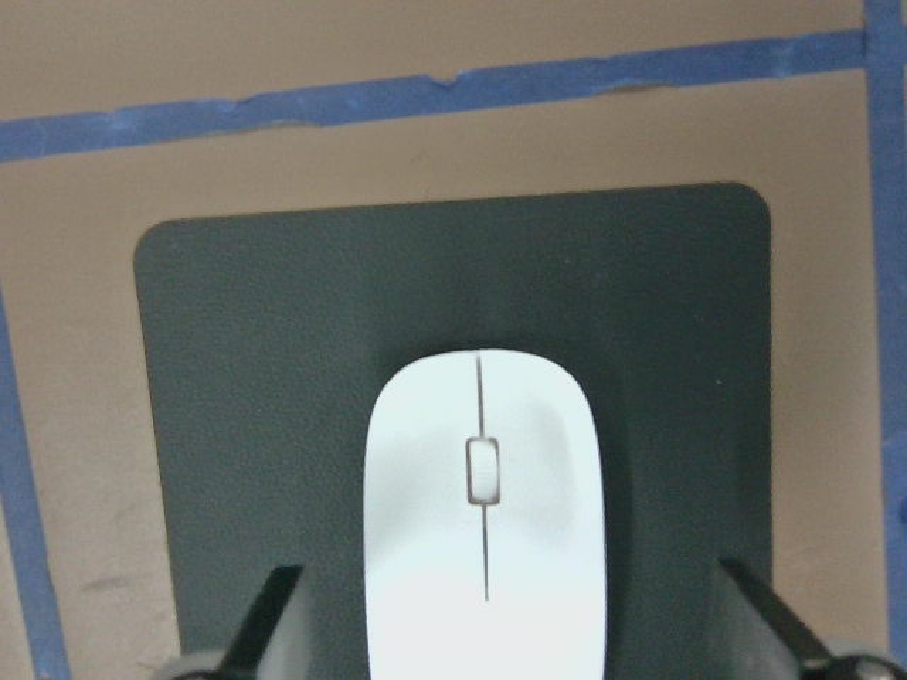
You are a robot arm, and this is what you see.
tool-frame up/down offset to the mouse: Up by 16 millimetres.
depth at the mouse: 162 millimetres.
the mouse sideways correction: Left by 5 millimetres.
